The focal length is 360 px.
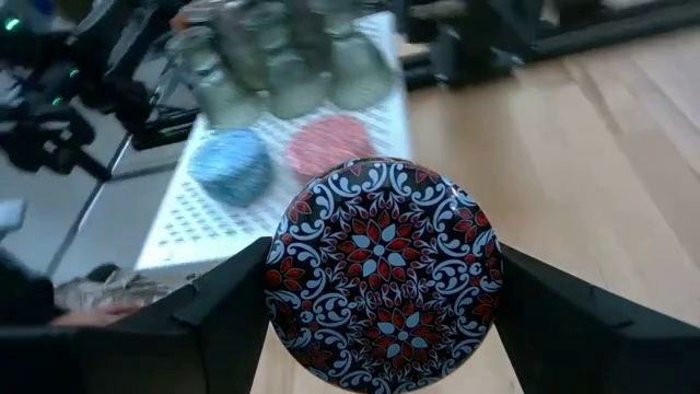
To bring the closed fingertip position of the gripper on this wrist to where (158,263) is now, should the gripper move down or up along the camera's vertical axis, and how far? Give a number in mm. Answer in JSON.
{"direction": "down", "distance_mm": 35}

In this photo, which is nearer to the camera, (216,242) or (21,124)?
(216,242)

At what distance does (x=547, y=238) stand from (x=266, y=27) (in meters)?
0.339

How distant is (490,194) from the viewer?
1.353ft

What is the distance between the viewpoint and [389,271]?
0.090 meters

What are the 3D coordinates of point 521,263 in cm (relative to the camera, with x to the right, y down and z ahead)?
(4.2, 1.6, 8.7)

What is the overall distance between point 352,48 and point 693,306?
1.176 feet

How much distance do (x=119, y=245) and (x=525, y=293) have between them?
2151 millimetres

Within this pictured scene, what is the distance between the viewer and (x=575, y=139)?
16.68 inches

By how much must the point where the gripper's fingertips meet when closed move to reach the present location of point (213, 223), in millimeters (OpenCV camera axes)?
(-121, 4, 181)

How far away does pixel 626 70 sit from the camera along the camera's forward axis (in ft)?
1.532

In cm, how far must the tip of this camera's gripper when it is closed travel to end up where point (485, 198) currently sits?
33.6

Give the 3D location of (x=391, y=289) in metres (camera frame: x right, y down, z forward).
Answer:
(0.011, 0.024, 0.091)

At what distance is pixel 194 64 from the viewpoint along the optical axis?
32.9cm

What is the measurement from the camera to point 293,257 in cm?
8.9

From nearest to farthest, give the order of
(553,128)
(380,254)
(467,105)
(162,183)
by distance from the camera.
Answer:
(380,254)
(553,128)
(467,105)
(162,183)

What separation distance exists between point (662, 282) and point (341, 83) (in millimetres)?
334

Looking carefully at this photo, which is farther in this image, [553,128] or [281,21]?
[553,128]

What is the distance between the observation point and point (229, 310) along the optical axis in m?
0.070

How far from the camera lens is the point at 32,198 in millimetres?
2361

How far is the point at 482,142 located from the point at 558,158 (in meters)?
0.089

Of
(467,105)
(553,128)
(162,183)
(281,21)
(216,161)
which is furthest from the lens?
(162,183)

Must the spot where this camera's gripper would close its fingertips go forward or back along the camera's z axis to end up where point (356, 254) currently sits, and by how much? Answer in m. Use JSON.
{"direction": "back", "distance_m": 0.020}

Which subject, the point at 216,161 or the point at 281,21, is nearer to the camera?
the point at 216,161

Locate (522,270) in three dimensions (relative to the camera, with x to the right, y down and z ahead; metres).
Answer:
(0.041, 0.018, 0.083)

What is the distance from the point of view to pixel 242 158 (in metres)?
0.268

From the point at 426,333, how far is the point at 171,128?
707 mm
